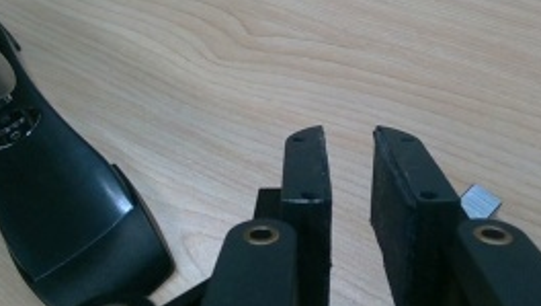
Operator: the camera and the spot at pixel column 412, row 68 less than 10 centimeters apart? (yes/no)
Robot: no
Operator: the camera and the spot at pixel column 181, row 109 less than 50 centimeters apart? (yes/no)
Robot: yes
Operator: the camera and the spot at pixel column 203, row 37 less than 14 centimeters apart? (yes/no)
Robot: no
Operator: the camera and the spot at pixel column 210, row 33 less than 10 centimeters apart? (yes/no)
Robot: no
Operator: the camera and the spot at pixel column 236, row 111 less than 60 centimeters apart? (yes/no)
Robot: yes
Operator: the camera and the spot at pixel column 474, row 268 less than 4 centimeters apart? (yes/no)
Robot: no
